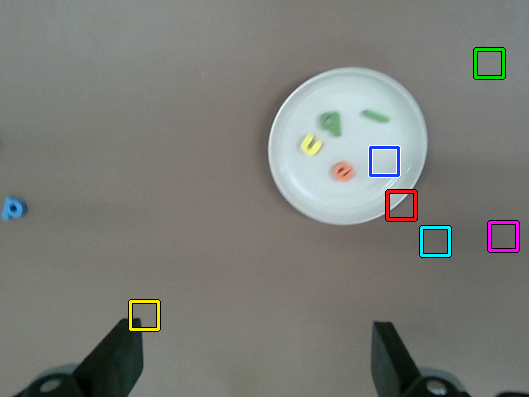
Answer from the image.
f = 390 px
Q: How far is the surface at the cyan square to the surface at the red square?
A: Going straight from the surface at the cyan square to the surface at the red square covers 3.0 inches.
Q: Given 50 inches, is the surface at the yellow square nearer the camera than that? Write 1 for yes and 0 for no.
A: 1
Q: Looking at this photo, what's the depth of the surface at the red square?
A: Judging by eye, the surface at the red square is 20.6 inches from the camera.
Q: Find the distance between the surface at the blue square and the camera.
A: The surface at the blue square has a depth from the camera of 19.8 inches.
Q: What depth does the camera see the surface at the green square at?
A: Judging by eye, the surface at the green square is 18.1 inches from the camera.
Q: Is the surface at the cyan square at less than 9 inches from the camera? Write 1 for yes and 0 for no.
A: 0
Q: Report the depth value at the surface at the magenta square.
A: The estimated depth of the surface at the magenta square from the camera is 20.7 inches.
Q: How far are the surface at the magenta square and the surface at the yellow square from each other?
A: The distance of the surface at the magenta square from the surface at the yellow square is about 21.1 inches.
